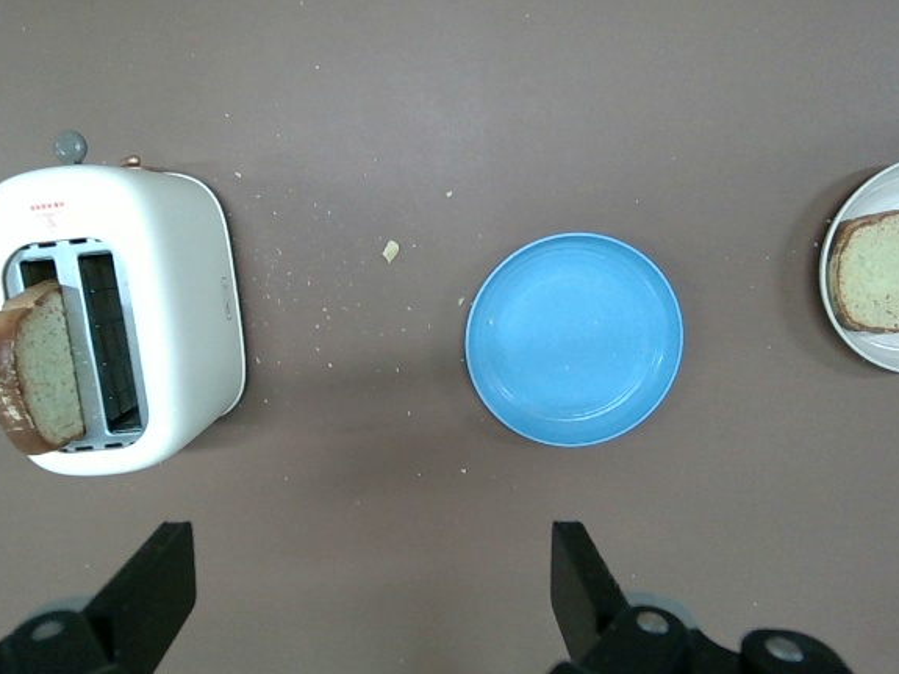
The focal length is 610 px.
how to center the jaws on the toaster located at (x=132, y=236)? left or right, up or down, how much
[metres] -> Left 0.181 metres; up 0.087 metres.
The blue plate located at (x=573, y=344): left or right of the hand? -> Right.
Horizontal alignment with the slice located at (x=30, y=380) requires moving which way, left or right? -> Left.
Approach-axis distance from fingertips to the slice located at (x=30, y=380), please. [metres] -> 0.211 metres.
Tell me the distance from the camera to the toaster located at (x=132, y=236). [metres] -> 0.410 metres.
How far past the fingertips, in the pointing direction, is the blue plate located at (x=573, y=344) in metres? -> 0.405 metres.
